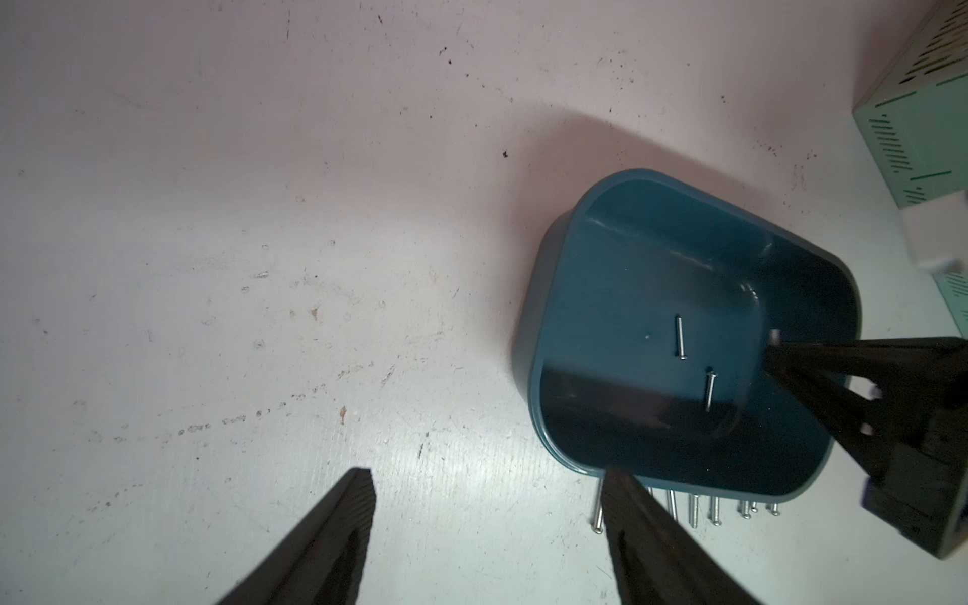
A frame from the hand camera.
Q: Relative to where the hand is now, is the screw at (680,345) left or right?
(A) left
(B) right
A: (B)
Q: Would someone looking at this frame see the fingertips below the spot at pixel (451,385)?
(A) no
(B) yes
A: (B)
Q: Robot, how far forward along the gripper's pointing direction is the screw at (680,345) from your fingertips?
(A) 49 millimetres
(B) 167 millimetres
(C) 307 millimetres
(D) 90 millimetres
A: (B)
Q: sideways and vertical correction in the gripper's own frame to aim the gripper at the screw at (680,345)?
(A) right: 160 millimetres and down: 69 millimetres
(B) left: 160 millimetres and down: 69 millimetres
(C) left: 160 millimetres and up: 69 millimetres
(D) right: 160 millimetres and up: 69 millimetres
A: (A)
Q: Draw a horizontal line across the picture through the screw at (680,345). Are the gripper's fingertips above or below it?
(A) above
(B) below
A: (B)
